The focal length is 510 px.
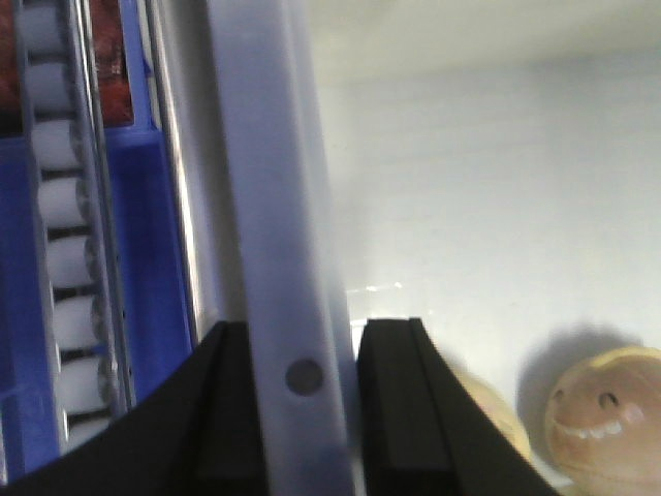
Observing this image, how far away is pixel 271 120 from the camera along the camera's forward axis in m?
0.083

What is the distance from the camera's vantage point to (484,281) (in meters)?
0.307

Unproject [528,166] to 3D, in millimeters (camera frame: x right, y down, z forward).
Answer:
(129, -36, 316)

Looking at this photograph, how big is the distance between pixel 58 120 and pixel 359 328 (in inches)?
8.77

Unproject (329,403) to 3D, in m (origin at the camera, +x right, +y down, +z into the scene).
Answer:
(0.002, 0.028, 0.079)

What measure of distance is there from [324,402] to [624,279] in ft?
0.971

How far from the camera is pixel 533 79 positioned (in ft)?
1.047

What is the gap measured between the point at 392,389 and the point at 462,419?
1.2 centimetres

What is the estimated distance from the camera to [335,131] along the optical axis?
0.305 metres

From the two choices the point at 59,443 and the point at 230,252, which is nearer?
the point at 230,252

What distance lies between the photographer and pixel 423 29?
0.775ft

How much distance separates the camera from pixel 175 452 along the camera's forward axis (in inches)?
2.72

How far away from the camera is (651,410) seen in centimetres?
23.9

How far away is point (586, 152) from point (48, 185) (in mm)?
327

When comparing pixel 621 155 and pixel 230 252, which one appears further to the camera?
pixel 621 155

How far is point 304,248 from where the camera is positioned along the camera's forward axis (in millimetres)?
82

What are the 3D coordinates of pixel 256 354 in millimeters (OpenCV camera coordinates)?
(-10, 20, 79)

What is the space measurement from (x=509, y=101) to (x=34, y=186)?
0.291 meters

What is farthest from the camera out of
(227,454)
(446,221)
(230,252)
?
(446,221)

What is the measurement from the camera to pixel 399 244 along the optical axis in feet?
0.999

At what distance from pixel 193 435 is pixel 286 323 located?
0.021 meters

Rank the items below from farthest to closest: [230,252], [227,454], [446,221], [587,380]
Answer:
[446,221] → [587,380] → [230,252] → [227,454]

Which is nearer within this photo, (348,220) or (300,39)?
(300,39)
